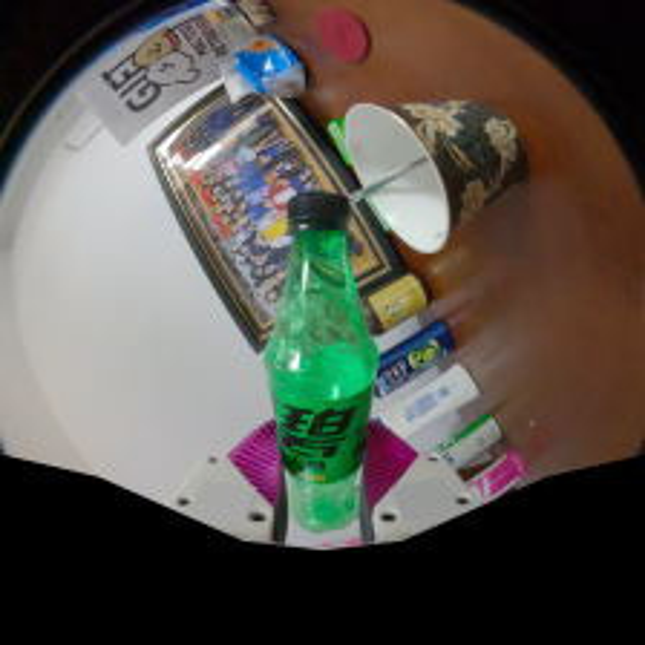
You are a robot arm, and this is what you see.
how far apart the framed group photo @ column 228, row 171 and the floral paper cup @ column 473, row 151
19.5 in
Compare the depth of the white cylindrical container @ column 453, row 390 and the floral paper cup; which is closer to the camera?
The floral paper cup
